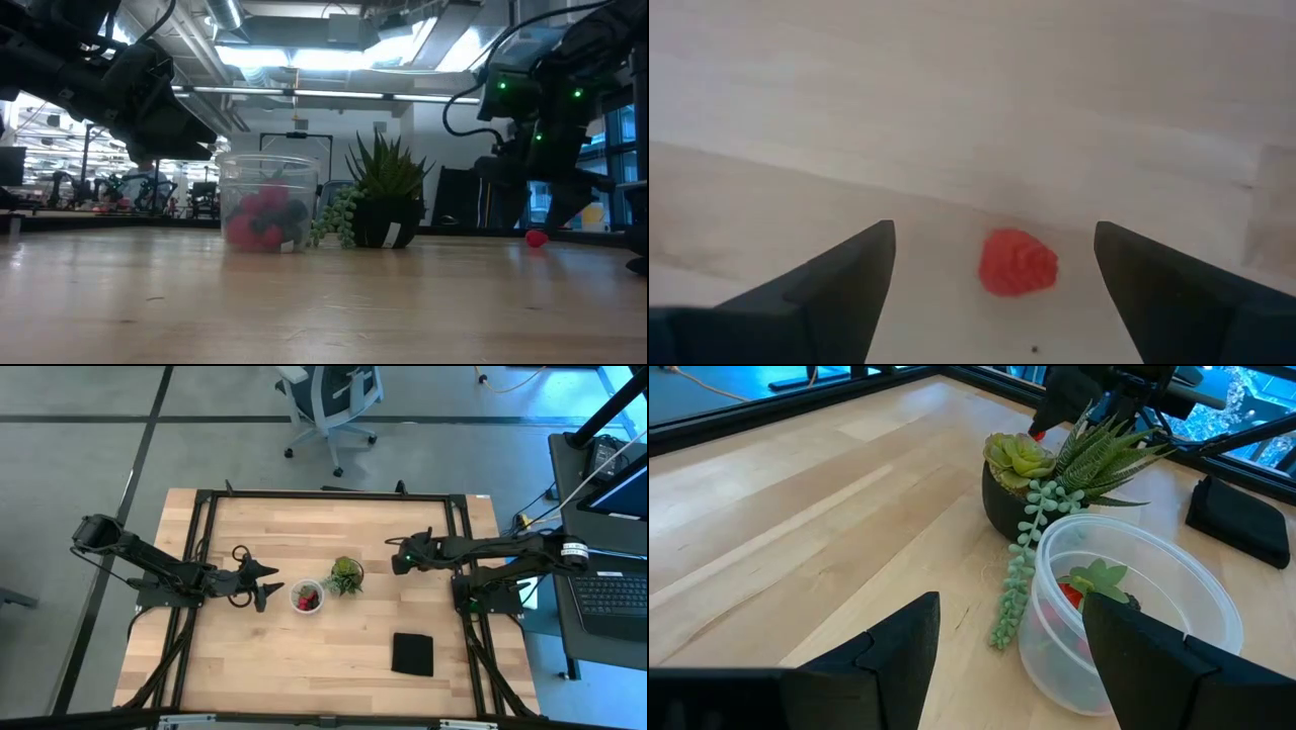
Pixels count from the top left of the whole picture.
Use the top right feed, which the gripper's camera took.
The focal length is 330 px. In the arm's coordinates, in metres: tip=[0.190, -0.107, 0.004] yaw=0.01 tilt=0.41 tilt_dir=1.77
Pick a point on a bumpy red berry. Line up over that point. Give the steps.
Bumpy red berry: pixel (1018, 262)
Going straight down, the gripper lands at: (1002, 229)
Error right in the image ≈ 0.006 m
Error up in the image ≈ -0.012 m
Image right, in the arm's axes = (cos(yaw), sin(yaw)) = (cos(0.01), sin(0.01)) = (1.000, 0.010)
Image up, in the arm's axes = (-sin(yaw), cos(yaw)) = (-0.010, 1.000)
Move = error right × image right + error up × image up = 0.006 × (1.000, 0.010) + (-0.012) × (-0.010, 1.000) = (0.006, -0.012) m
Target = tip + move = (0.190, -0.107) + (0.006, -0.012) = (0.196, -0.119) m
Distance to move = √(0.006² + (-0.012)²) = 0.013 m
Lined up before moving (within 0.02 m)? 0.013 < 0.02, so yes
